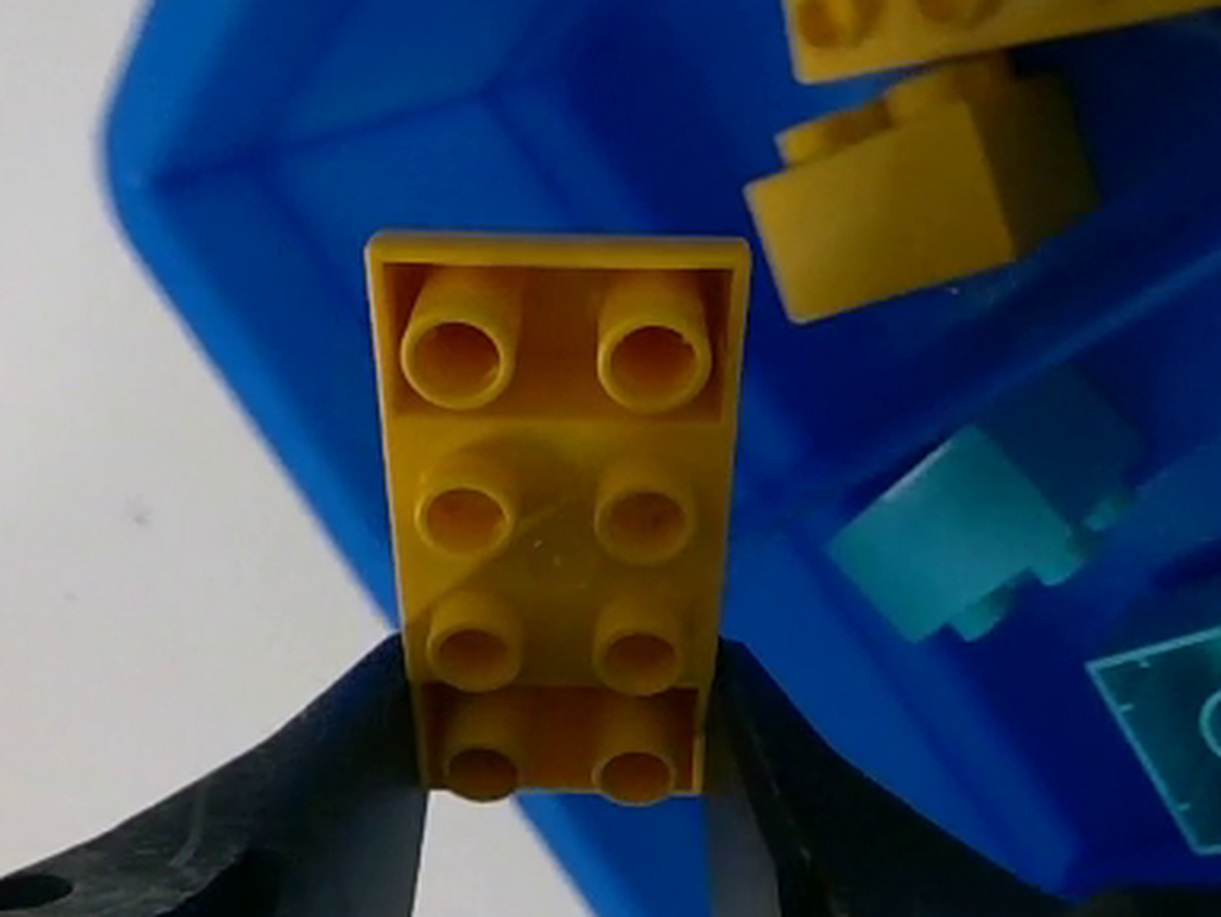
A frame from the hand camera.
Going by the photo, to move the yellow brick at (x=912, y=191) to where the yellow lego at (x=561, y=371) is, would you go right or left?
Left

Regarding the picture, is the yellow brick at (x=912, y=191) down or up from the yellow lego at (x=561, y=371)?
Up

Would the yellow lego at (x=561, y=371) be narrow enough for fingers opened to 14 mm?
No

